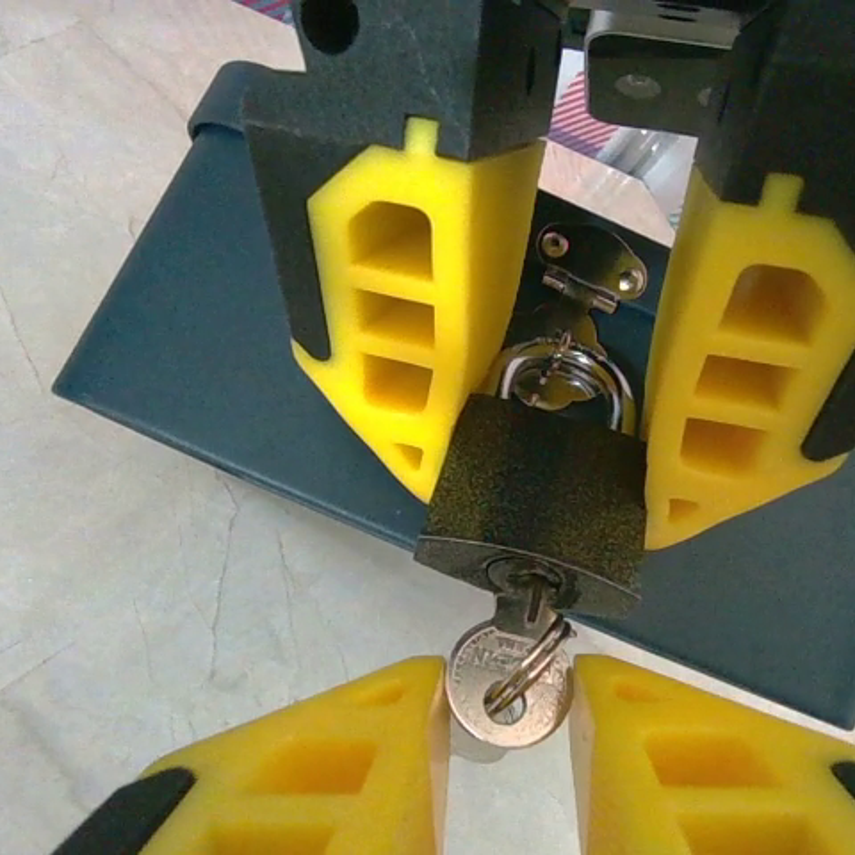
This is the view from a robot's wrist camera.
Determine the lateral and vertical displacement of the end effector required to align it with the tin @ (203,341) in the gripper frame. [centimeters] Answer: 5.6 centimetres left and 3.1 centimetres up
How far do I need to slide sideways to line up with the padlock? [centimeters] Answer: 0.3 centimetres right
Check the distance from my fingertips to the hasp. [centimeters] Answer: Approximately 7.5 centimetres
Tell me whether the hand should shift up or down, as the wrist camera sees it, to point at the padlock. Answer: Up
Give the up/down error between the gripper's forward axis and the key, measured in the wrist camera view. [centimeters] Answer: 0.4 centimetres up
